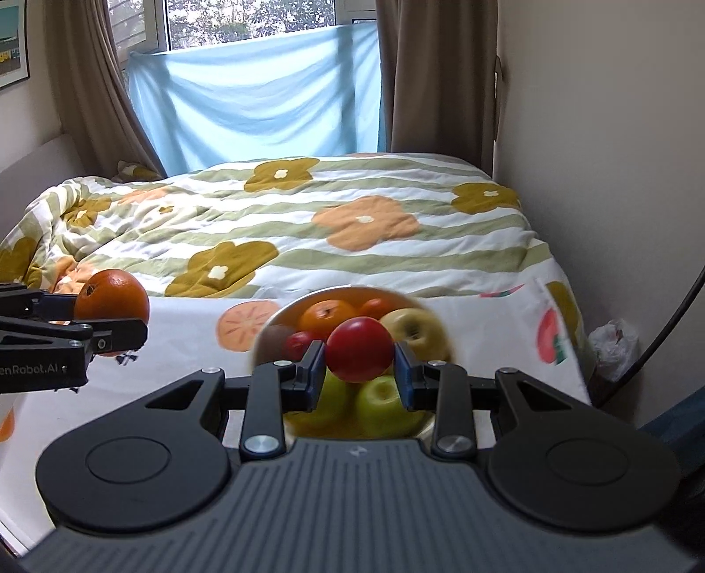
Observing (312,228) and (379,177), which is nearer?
(312,228)

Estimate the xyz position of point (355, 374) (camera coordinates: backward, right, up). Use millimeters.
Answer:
(-133, -1, -43)

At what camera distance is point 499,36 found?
3.334 ft

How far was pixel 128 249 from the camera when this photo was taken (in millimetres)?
885

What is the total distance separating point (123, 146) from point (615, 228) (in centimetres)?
214.7

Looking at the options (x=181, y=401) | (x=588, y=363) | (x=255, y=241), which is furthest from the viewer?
(x=255, y=241)

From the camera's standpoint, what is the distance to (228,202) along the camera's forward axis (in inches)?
41.81

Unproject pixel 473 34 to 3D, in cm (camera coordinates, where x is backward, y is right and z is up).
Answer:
(-104.5, 48.7, 99.7)

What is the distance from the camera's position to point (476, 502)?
0.135 ft

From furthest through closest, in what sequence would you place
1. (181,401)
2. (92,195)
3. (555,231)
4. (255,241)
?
(92,195) > (555,231) > (255,241) > (181,401)

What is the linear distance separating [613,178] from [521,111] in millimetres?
547

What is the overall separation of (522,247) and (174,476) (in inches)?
32.35

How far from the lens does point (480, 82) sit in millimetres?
1169

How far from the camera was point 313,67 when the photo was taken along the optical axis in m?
1.31

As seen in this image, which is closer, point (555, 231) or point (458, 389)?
point (458, 389)

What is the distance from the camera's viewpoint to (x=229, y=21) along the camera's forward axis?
1127 mm

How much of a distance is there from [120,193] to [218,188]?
0.50 meters

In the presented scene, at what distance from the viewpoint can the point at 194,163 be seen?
1.54m

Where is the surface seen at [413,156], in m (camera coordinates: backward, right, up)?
(-1.268, 0.230, 0.472)

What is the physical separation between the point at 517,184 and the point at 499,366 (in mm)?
1087

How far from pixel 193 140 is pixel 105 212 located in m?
0.66

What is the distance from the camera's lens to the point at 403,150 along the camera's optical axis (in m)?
1.42

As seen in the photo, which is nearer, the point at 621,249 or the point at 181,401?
the point at 181,401
